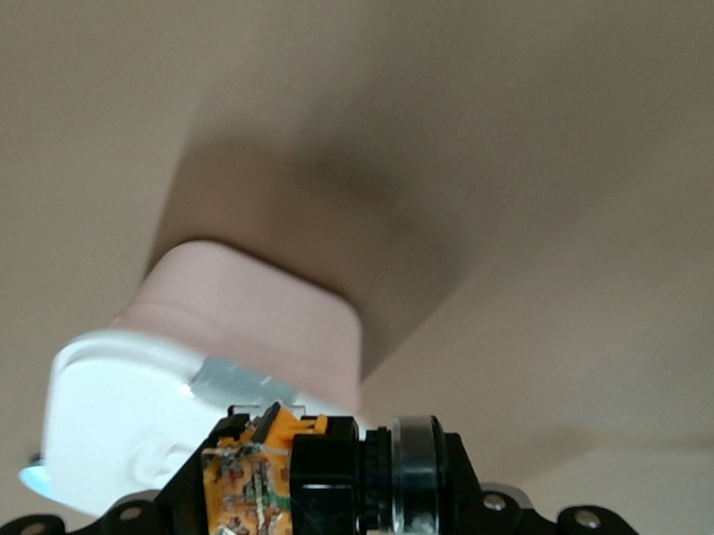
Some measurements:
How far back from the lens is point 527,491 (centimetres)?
Looks like 68.5 cm.
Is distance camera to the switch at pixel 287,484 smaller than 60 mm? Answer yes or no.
no
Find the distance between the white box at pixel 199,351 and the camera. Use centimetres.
Roughly 30.7 cm from the viewpoint.
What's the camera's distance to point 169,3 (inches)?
I'd say 11.7 in.
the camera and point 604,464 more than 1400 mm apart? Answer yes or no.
no
